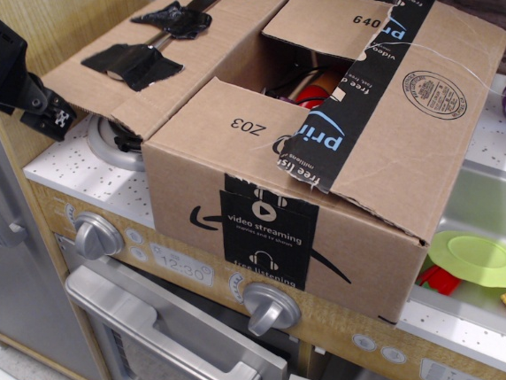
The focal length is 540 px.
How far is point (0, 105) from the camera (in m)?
0.43
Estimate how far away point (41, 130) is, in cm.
37.8
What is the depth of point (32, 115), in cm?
37.0
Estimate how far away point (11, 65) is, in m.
0.36
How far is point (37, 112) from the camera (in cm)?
35.4
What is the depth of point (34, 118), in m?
0.37
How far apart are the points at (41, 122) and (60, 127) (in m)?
0.04
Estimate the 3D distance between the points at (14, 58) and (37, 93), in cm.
3.0
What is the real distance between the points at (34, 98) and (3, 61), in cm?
3.1
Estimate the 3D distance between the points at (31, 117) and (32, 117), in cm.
0.1
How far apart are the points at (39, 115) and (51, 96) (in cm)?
1.6
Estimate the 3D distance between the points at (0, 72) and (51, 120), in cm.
4.4
